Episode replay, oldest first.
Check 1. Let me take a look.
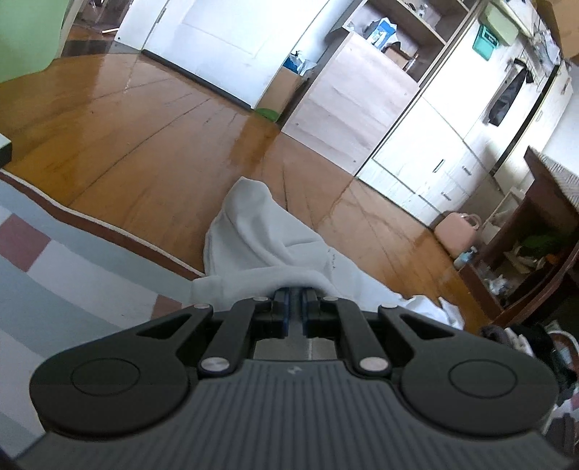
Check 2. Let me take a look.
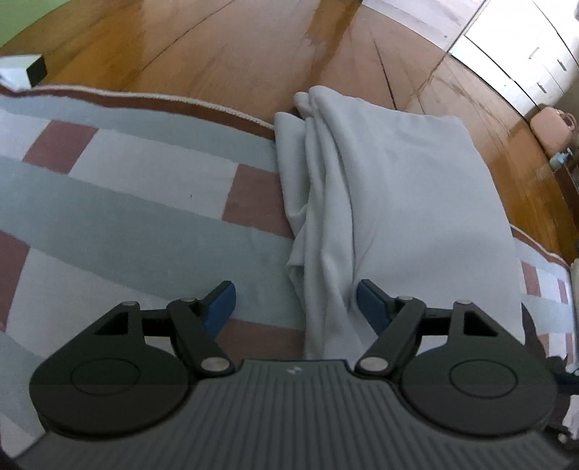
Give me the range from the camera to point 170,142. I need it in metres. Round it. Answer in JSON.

{"answer_m": 0.22}

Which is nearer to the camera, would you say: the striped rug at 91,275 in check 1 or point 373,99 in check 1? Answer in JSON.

{"answer": "striped rug at 91,275 in check 1"}

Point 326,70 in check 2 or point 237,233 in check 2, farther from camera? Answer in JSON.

{"answer": "point 326,70 in check 2"}

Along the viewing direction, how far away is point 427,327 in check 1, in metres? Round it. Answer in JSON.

{"answer_m": 0.08}

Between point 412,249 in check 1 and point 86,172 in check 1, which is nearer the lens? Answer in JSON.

{"answer": "point 86,172 in check 1"}

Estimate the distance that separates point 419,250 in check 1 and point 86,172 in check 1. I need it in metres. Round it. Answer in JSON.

{"answer_m": 1.13}

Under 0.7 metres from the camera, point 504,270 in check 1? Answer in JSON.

{"answer": false}

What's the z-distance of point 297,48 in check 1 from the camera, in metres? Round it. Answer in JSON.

{"answer_m": 1.11}

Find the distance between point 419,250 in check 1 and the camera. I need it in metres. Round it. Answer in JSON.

{"answer_m": 1.06}

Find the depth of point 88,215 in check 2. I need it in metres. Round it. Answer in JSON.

{"answer_m": 0.17}

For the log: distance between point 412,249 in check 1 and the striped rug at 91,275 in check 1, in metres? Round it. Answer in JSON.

{"answer_m": 1.03}

